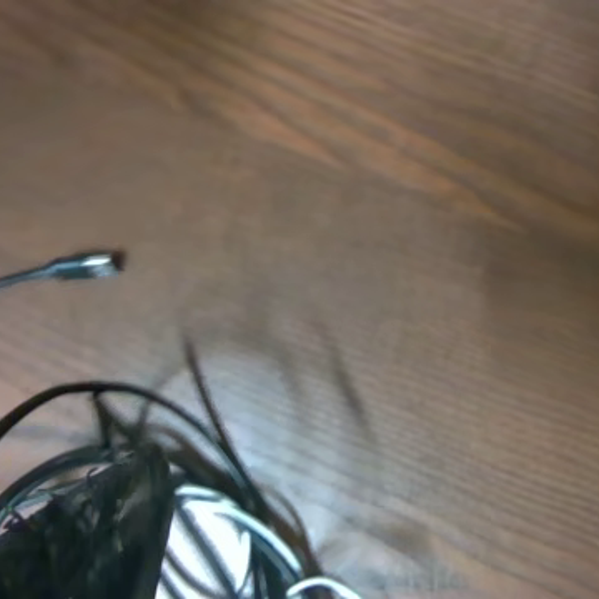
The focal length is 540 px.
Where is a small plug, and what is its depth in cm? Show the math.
Location: (94, 265)
Edge pixels: (47, 265), (123, 265)
Size in the image = 123 − 47 = 76 px
Physical size ≈ 4.3 cm
Depth = focal length × physical size / size in the image = 540 × 4.3 / 76 = 30.6 cm
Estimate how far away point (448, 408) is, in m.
0.279
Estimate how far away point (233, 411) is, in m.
0.282
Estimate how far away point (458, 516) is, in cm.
27.2
